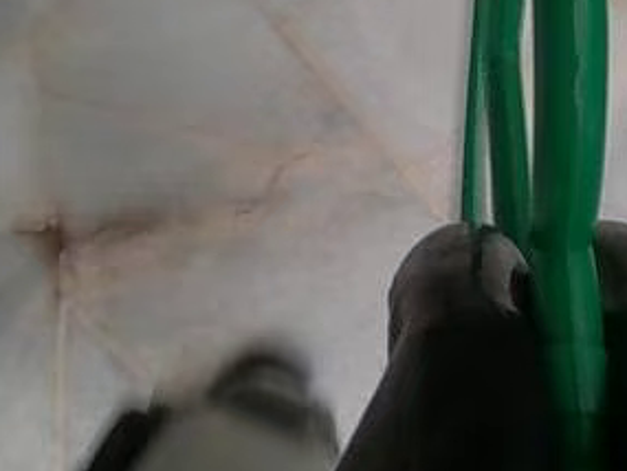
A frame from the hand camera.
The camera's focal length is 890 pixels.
distance between the point at 146,236 and the point at 122,56 (mm): 125
depth reading for the point at 157,201 (mm): 626
the point at 122,56 observed depth (mm): 620
the point at 416,177 camera distance (mm): 633
real distance the point at 157,201 to the point at 289,53 (mm): 138
